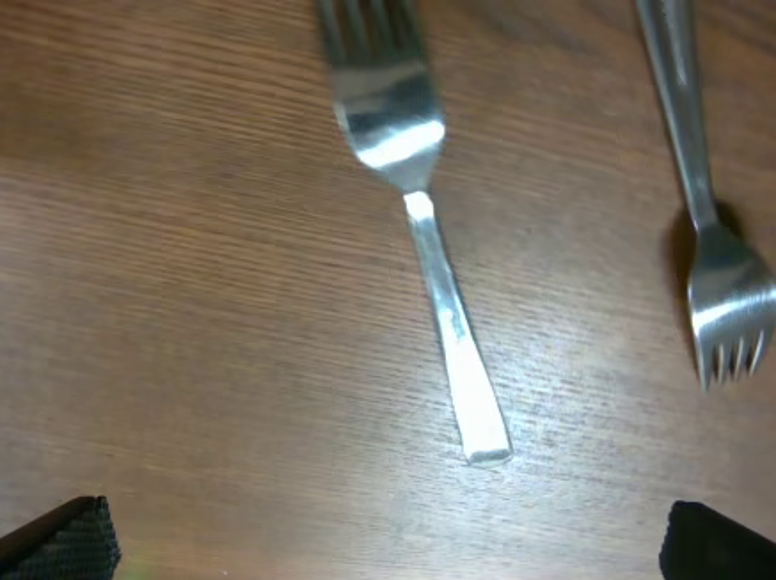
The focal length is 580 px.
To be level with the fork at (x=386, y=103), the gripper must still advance 10 centimetres.
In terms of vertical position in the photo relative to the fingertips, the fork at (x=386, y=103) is further up.
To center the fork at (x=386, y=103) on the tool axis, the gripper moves 0 centimetres to the right and 6 centimetres up.
